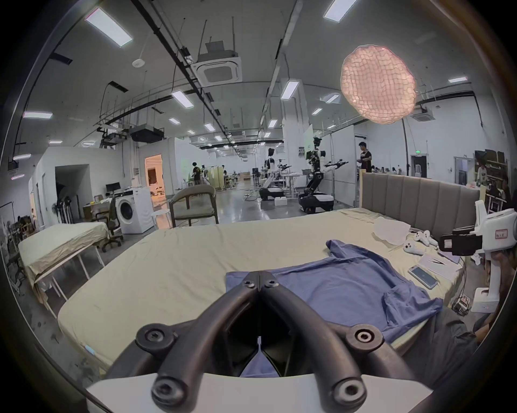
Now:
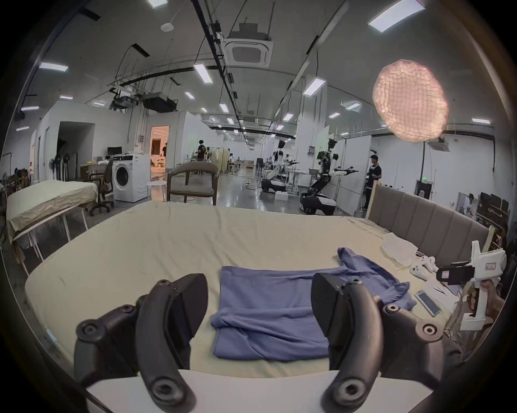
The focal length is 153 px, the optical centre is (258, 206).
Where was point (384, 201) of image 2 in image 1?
[372, 187]
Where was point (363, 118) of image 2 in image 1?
[346, 107]
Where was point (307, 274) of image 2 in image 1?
[297, 268]
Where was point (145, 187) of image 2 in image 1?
[150, 218]
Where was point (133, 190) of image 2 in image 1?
[139, 222]
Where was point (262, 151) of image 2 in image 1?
[256, 160]
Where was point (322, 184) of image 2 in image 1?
[316, 182]
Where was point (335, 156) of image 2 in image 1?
[322, 152]
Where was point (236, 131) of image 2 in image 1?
[226, 146]
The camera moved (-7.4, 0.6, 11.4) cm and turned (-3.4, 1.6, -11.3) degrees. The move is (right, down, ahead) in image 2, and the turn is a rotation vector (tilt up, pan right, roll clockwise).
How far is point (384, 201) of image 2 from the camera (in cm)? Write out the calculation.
Same point in image 1: (372, 187)
Lens distortion: too large to triangulate
Depth by eye ~ 103.1 cm
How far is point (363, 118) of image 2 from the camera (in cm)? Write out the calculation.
Same point in image 1: (346, 107)
Lens distortion: too large to triangulate
Depth by eye ~ 660.9 cm
